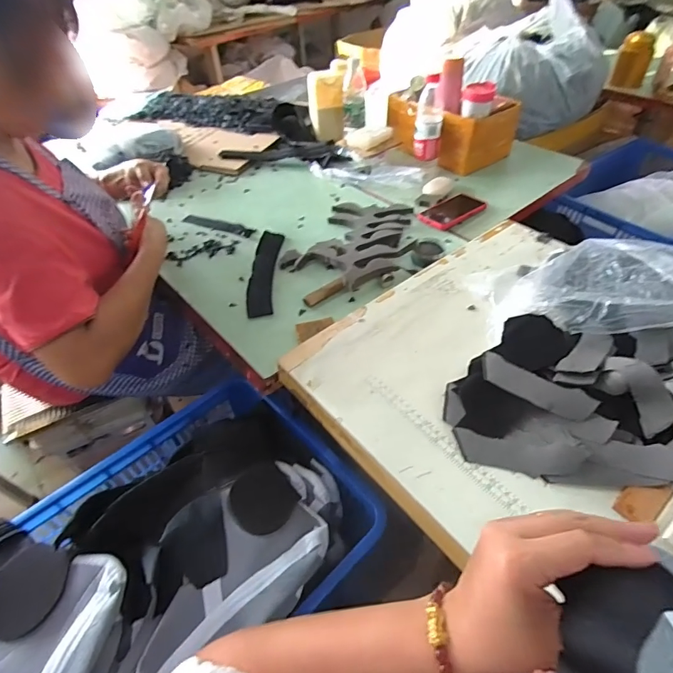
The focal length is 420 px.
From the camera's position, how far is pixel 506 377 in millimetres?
524

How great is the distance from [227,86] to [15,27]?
1603 mm

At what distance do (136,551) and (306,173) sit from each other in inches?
37.27

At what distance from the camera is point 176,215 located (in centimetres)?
102.4

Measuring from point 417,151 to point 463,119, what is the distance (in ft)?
0.42

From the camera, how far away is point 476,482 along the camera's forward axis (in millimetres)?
466

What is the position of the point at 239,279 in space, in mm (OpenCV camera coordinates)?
(-191, -111, 829)

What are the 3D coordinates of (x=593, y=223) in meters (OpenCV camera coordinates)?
(0.754, -0.331, 1.236)

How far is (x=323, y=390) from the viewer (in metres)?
0.56

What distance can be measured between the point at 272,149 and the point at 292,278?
59.1 cm

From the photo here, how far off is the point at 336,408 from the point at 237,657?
0.907 ft

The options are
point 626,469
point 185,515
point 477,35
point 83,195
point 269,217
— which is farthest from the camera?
point 477,35

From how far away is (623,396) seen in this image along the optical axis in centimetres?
49.5

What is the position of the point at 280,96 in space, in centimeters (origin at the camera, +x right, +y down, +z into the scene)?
(-20.5, -87.7, 154.4)

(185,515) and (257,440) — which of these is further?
(257,440)

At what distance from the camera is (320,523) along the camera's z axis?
0.61 m

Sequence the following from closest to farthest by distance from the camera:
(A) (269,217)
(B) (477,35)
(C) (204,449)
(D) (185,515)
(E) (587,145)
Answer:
(D) (185,515), (C) (204,449), (A) (269,217), (B) (477,35), (E) (587,145)

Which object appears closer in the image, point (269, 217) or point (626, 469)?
point (626, 469)

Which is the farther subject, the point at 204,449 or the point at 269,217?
the point at 269,217

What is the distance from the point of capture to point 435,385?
548 mm

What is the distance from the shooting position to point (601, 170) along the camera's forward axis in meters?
1.61

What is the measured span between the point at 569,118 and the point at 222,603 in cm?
156.3

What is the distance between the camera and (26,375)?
790 mm
